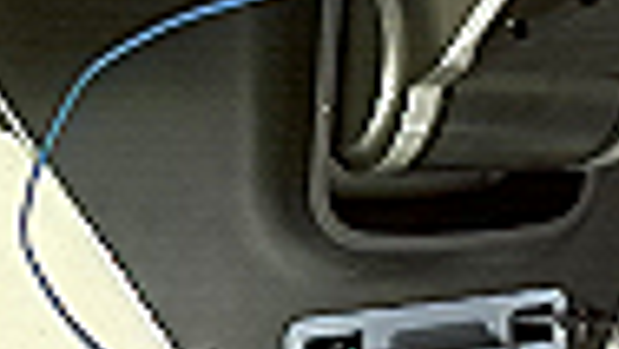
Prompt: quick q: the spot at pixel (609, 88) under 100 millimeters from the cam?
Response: no

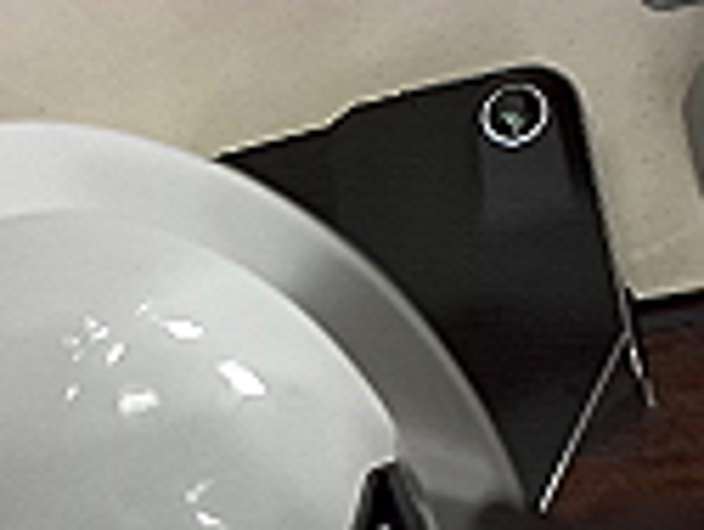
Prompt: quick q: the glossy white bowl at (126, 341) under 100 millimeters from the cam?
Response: no

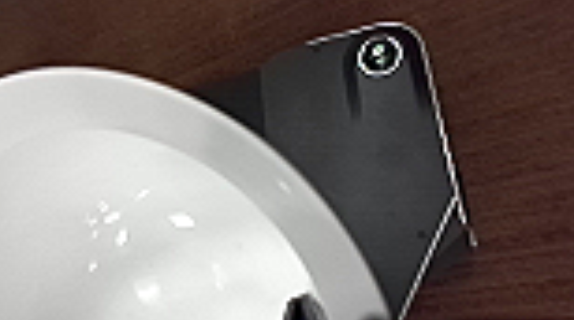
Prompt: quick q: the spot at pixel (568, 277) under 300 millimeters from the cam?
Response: no

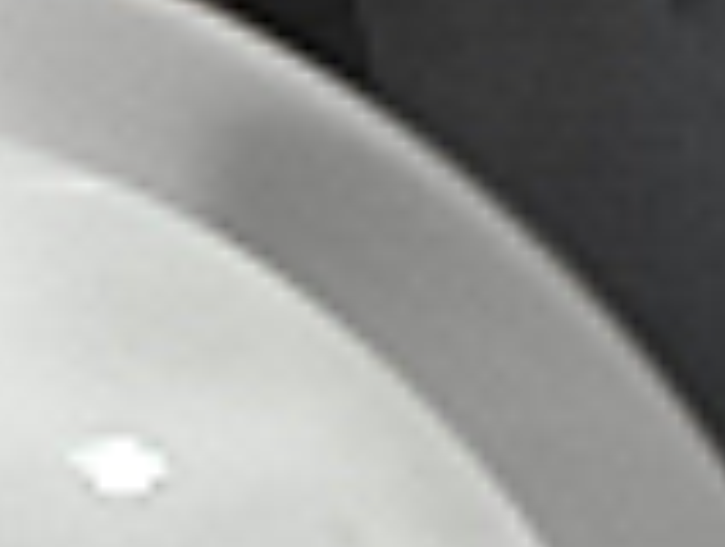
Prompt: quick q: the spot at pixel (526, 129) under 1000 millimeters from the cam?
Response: yes

